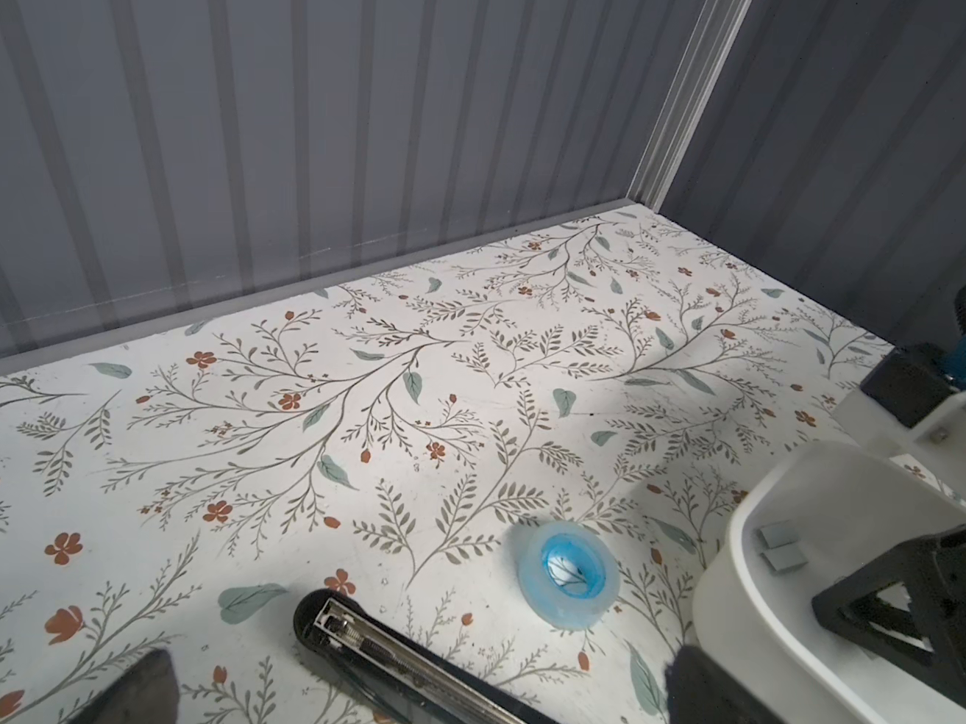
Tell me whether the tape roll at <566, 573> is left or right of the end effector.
right
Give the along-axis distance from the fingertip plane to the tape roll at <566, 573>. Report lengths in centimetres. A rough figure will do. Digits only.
14
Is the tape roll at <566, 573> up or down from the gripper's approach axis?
down
